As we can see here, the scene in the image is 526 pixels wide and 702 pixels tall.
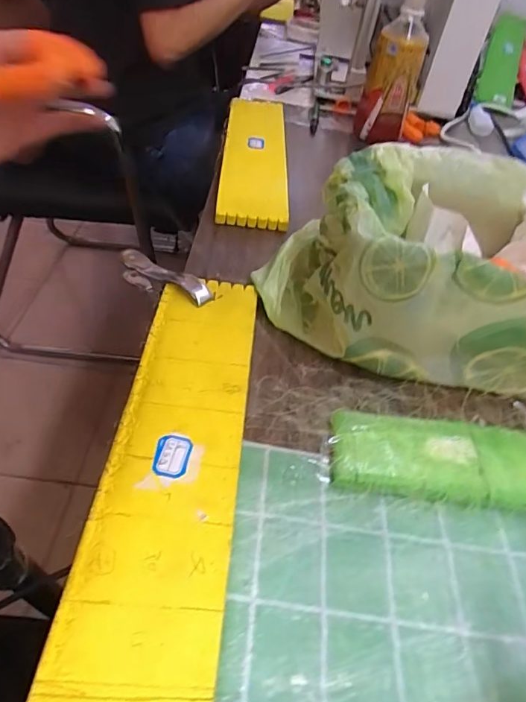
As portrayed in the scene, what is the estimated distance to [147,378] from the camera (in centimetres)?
34.7

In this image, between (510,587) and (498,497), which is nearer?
(510,587)

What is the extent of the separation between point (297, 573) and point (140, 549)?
3.48 inches

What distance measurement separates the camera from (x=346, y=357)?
379 mm

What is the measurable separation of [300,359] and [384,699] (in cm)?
22.5

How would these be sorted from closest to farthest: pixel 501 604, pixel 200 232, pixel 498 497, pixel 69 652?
pixel 69 652, pixel 501 604, pixel 498 497, pixel 200 232

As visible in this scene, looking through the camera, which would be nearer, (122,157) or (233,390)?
(233,390)

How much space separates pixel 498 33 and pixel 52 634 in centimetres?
129.3

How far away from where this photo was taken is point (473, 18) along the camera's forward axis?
67.7cm

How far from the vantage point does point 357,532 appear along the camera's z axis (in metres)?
0.30

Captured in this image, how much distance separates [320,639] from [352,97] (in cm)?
79.1

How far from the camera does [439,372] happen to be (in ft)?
1.23

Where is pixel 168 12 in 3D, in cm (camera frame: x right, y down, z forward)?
(-15.7, -56.5, 78.1)

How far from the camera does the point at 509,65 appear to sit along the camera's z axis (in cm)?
97.1

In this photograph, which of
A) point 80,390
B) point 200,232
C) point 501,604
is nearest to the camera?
point 501,604

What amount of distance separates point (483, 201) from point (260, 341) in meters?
0.22

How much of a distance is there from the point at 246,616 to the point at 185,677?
43mm

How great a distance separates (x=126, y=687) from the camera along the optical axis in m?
0.22

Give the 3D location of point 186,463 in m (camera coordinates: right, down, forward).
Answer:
(-0.048, 0.070, 0.304)

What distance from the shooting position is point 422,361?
1.223ft

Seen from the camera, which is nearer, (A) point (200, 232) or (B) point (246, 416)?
(B) point (246, 416)

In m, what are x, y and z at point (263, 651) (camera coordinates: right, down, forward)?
(0.000, 0.152, 0.250)

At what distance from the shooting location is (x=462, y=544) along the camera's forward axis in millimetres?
303
